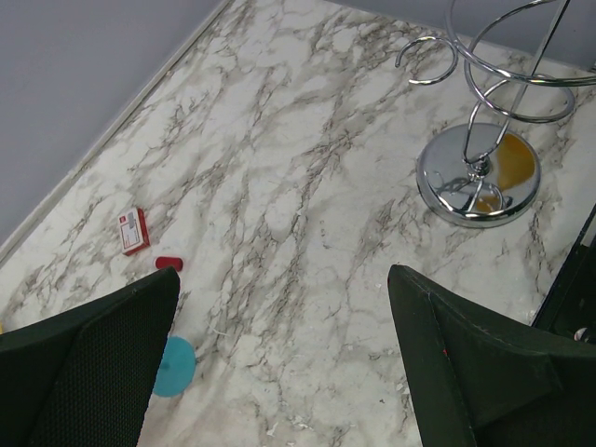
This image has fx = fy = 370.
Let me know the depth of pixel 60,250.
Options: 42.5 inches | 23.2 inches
23.2 inches
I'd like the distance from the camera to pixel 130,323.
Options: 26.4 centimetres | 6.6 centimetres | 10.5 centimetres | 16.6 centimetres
10.5 centimetres
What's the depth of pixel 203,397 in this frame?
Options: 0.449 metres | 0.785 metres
0.449 metres
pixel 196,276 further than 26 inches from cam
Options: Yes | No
No
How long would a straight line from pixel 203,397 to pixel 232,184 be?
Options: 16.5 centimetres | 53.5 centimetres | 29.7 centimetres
29.7 centimetres
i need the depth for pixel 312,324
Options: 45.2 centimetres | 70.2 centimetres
45.2 centimetres
